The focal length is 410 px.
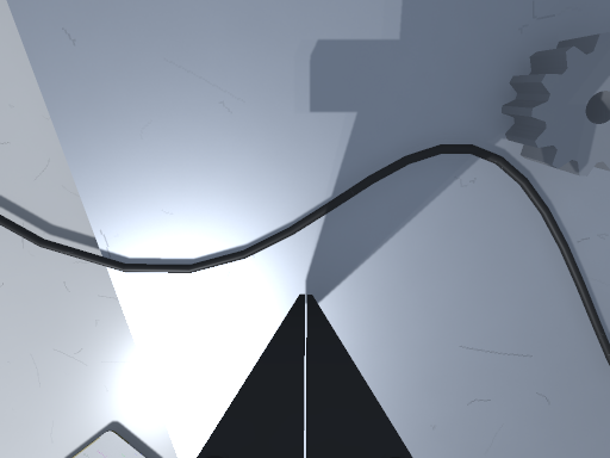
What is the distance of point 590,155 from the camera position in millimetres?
137

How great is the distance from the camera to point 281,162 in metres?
0.159

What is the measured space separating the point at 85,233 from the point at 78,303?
34 millimetres

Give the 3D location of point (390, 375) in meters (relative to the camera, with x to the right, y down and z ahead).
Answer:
(0.039, 0.067, 0.190)

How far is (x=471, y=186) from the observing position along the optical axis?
162 millimetres

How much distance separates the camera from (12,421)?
8.00 inches

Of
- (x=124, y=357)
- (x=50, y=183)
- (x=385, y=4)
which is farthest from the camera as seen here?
(x=124, y=357)

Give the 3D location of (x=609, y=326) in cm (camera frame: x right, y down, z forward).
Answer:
(13.4, 4.3, 18.2)

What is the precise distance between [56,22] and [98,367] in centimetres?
14.5

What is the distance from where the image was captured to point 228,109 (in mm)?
153

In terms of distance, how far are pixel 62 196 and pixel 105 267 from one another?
34 millimetres

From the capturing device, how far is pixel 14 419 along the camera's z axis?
203 mm

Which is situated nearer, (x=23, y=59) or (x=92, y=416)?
(x=23, y=59)

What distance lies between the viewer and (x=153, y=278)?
0.574 feet

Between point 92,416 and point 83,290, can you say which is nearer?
point 83,290

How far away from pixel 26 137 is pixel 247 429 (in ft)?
0.456

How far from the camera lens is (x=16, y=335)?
188 mm
